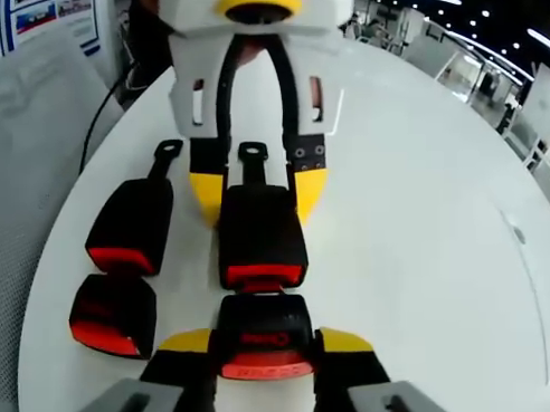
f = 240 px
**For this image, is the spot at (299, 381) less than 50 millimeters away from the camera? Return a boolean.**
false

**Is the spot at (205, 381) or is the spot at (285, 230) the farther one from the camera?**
the spot at (285, 230)

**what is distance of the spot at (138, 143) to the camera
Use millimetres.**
approximately 232 millimeters

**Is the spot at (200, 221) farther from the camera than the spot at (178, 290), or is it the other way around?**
the spot at (200, 221)

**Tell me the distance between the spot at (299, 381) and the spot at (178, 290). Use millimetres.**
approximately 94 millimeters

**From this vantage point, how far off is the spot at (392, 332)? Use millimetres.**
approximately 130 millimeters

